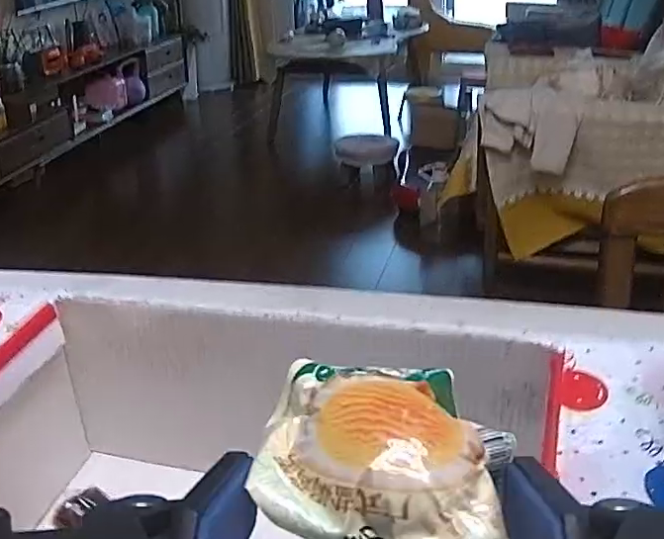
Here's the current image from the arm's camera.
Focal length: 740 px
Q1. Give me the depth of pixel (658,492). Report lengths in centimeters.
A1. 37.1 cm.

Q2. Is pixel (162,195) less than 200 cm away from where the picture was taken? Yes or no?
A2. No.

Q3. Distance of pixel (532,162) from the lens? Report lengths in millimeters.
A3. 1841 mm.

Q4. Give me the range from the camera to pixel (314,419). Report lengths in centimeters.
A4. 13.9 cm.

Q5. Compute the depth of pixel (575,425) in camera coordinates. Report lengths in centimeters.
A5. 43.3 cm.

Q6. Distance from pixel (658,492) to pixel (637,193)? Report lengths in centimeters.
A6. 48.1 cm.

